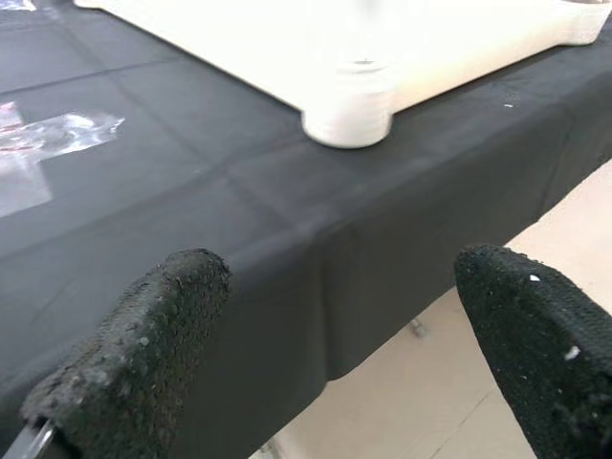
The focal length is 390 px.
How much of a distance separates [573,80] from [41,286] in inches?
16.29

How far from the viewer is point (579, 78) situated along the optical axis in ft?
1.101

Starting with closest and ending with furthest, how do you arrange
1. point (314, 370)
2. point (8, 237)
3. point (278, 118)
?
point (8, 237) < point (314, 370) < point (278, 118)

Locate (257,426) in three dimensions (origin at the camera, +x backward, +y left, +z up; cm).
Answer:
(-21.4, 2.7, -11.0)

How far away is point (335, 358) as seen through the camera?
0.774 ft

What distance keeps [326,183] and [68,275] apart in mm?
137

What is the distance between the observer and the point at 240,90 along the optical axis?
0.315 m

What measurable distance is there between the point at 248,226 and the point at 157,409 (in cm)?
13.7

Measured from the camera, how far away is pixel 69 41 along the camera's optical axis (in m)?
0.402

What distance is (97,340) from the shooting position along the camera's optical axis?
0.061 m

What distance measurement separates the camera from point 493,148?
0.848 feet

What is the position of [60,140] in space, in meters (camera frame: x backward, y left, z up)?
(-0.254, 0.163, 0.059)

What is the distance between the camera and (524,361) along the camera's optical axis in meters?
0.074

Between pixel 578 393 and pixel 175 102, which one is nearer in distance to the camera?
pixel 578 393

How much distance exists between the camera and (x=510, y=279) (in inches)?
3.09

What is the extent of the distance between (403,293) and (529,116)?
0.543 ft

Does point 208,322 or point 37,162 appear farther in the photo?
point 37,162

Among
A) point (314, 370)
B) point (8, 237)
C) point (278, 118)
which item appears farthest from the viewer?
point (278, 118)

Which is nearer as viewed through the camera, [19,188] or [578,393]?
[578,393]

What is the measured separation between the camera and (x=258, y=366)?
7.72 inches

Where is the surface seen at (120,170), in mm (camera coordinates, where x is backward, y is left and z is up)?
(-231, 112, 35)

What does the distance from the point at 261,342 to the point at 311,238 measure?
57 millimetres
